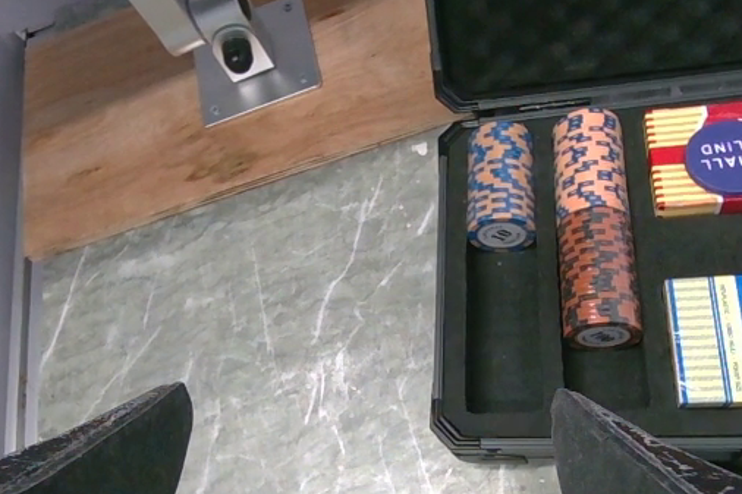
From the end effector fingertips to the lid near column 553, row 31 it is 32.6 centimeters.
From the end effector fingertips to the blue button it is 28.4 centimeters.
